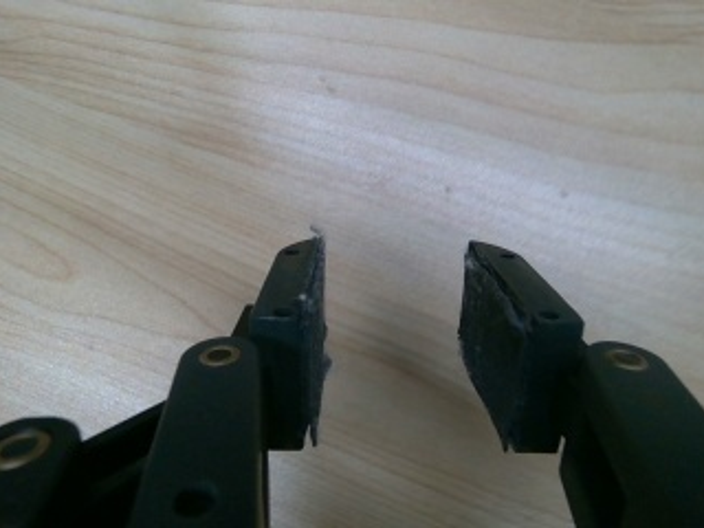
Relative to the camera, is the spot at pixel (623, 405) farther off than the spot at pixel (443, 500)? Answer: no
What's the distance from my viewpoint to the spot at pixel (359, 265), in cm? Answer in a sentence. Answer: From the lens, the spot at pixel (359, 265) is about 13.4 centimeters away.
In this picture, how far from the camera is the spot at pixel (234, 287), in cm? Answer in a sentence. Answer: Looking through the camera, the spot at pixel (234, 287) is about 13.4 centimeters away.
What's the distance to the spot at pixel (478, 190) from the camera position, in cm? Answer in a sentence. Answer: The spot at pixel (478, 190) lies at roughly 13.7 centimeters from the camera.
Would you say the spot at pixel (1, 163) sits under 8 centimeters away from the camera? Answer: no
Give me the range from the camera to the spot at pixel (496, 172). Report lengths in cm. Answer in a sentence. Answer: The camera sees the spot at pixel (496, 172) at a depth of 13.8 centimeters.
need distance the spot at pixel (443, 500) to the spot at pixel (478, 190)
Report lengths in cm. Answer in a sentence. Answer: Going straight from the spot at pixel (443, 500) to the spot at pixel (478, 190) covers 8.5 centimeters.
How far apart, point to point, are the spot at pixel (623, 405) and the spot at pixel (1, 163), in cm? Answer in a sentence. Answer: Measured in 3D, the distance from the spot at pixel (623, 405) to the spot at pixel (1, 163) is 16.8 centimeters.
